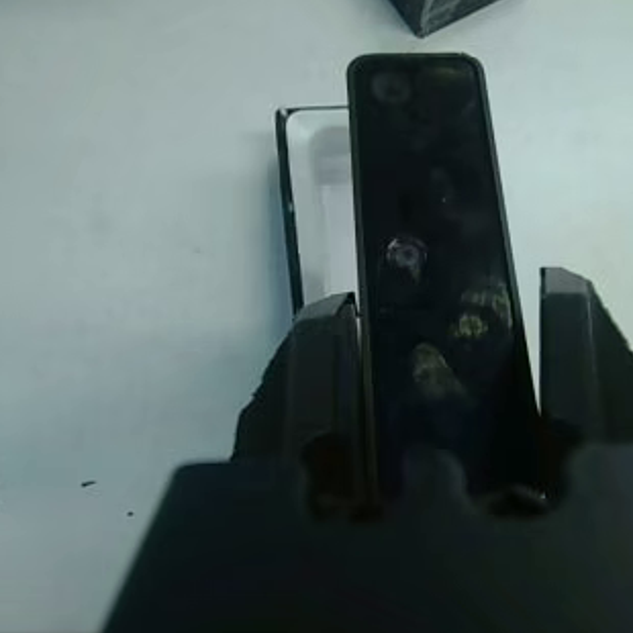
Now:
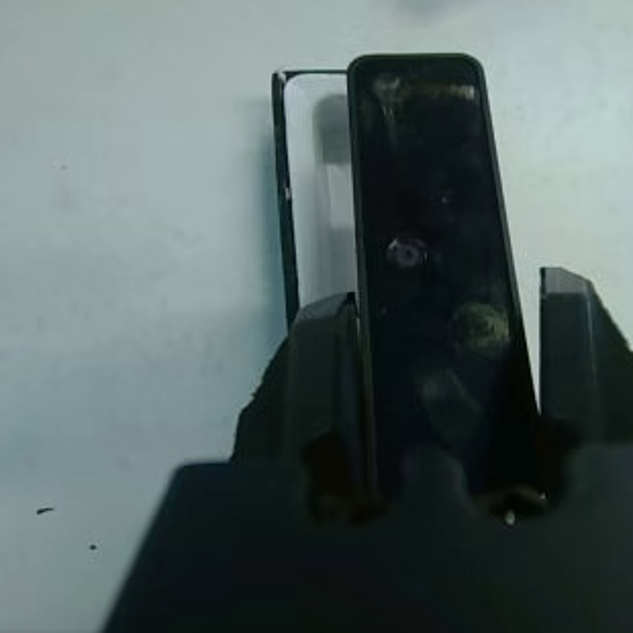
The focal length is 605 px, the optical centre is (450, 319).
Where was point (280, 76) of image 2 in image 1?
[282, 112]
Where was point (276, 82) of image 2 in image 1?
[279, 117]
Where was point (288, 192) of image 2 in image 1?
[292, 208]
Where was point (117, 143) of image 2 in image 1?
[145, 174]
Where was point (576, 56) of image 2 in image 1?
[532, 88]
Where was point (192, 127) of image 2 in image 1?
[208, 158]
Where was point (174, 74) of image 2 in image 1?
[191, 115]
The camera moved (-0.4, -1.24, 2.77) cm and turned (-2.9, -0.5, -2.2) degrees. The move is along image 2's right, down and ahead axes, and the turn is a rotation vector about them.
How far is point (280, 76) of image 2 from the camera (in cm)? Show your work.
Match in image 1: (282, 112)
Lens distortion: small
With the camera's turn undone = (282, 112) rotated by (2.9, 0.5, 2.2) degrees = (293, 71)
Parallax in x = 293 − 280 = 13 px
Pixels from centre = 293 − 450 = -157 px
Depth = (focal length × move right − pixels from centre × move ahead) ÷ parallax = (605 × (-0.4) − (-157) × 2.77) ÷ 13 = (-242 − (-434.89)) ÷ 13 = 192.89 ÷ 13 = 14.8 cm
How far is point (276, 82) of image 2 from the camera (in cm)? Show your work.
Match in image 1: (279, 117)
Lens distortion: small
With the camera's turn undone = (279, 117) rotated by (2.9, 0.5, 2.2) degrees = (290, 76)
Parallax in x = 290 − 276 = 14 px
Pixels from centre = 290 − 450 = -160 px
Depth = (focal length × move right − pixels from centre × move ahead) ÷ parallax = (605 × (-0.4) − (-160) × 2.77) ÷ 14 = (-242 − (-443.2)) ÷ 14 = 201.2 ÷ 14 = 14.4 cm
